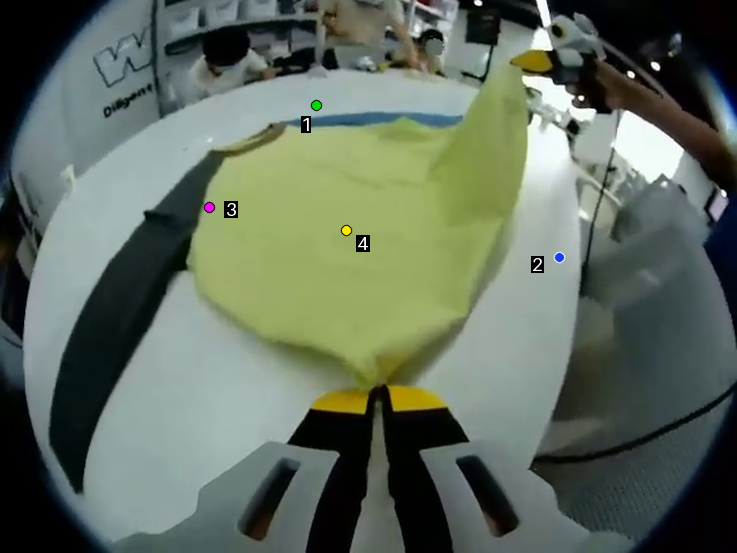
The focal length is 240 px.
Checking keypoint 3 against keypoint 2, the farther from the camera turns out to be keypoint 2.
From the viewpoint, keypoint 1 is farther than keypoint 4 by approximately 243 millimetres.
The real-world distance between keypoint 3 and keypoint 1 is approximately 398 millimetres.
